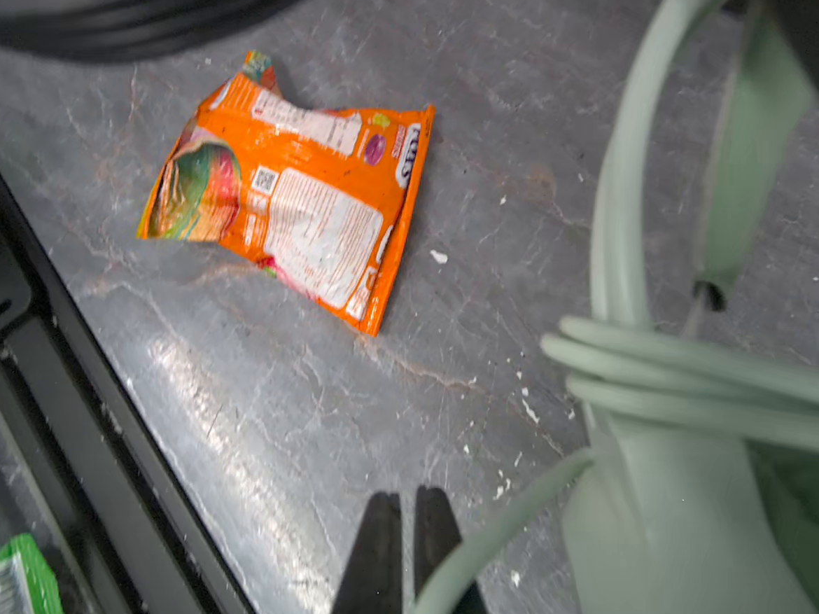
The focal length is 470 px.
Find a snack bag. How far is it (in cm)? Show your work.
Position in the image: (290, 184)
Edge pixels: (174, 147), (409, 223)
Span in the image = sqrt((409 - 174)^2 + (223 - 147)^2) = 247 px
Physical span ≈ 13.8 cm
Distance = focal length * physical span / span in the image = 470 * 13.8 / 247 = 26.3 cm
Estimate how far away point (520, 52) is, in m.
0.328
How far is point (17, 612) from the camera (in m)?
0.217
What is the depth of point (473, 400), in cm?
26.8
